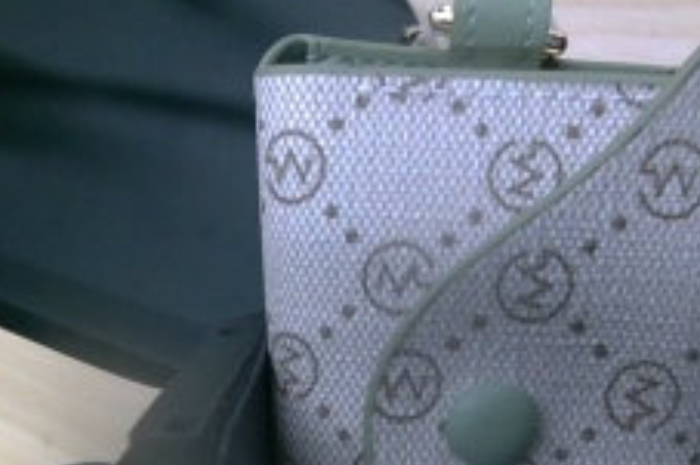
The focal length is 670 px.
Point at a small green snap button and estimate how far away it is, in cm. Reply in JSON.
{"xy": [491, 423], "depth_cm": 7.6}
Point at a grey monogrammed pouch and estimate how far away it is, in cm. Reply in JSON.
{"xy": [510, 195], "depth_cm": 7.3}
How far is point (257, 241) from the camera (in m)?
0.23
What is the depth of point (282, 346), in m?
0.08
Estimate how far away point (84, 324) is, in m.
0.25
